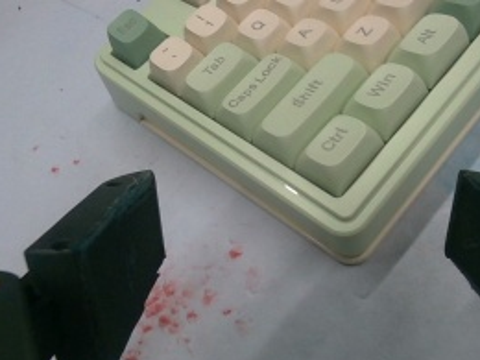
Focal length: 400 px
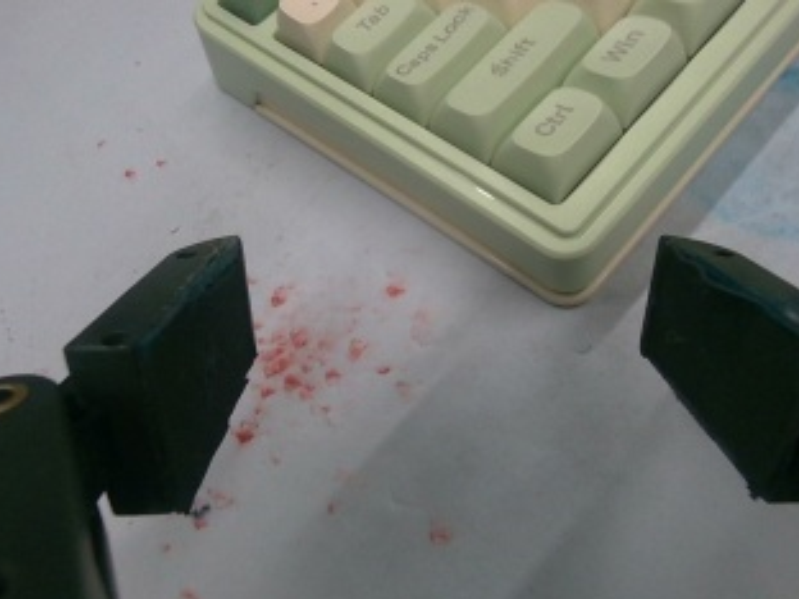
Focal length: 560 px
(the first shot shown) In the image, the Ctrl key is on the right.
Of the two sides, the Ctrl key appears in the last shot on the right.
